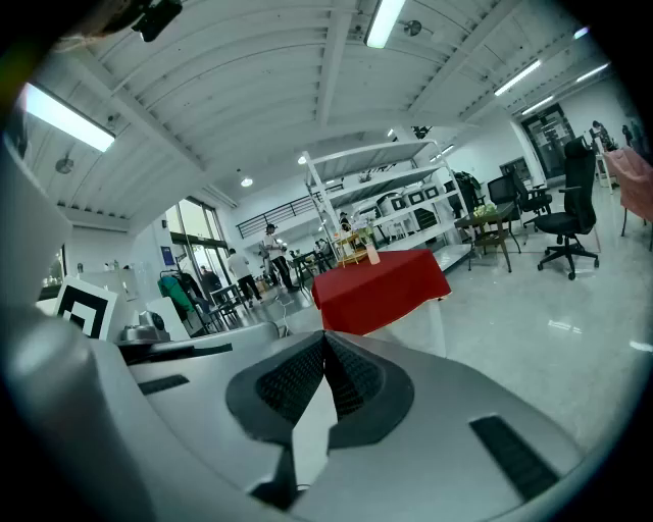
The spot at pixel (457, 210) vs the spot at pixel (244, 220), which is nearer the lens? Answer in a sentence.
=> Measured from the camera, the closer of the spot at pixel (457, 210) and the spot at pixel (244, 220) is the spot at pixel (457, 210).
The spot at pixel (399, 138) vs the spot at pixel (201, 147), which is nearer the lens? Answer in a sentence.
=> Measured from the camera, the closer of the spot at pixel (399, 138) and the spot at pixel (201, 147) is the spot at pixel (201, 147).
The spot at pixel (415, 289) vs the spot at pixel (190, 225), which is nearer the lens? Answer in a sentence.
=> Measured from the camera, the closer of the spot at pixel (415, 289) and the spot at pixel (190, 225) is the spot at pixel (415, 289).
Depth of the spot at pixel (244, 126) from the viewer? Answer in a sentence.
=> The distance from the camera to the spot at pixel (244, 126) is 5.0 feet.
